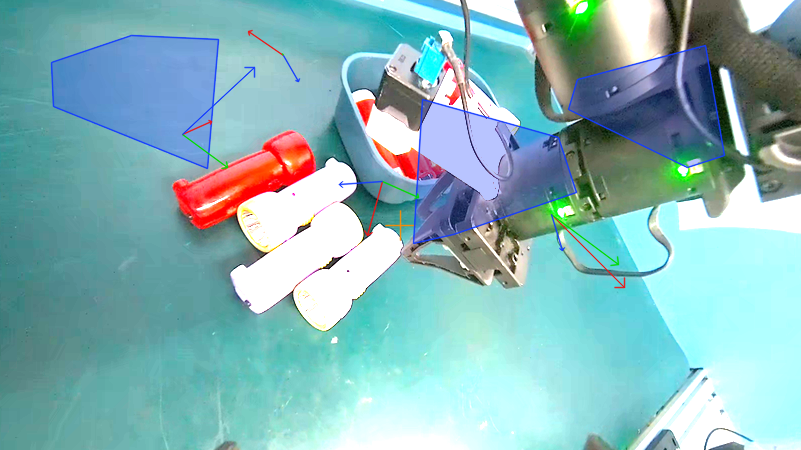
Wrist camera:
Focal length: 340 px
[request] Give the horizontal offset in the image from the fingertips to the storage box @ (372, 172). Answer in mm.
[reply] left: 44
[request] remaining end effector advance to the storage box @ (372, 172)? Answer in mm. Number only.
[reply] 300
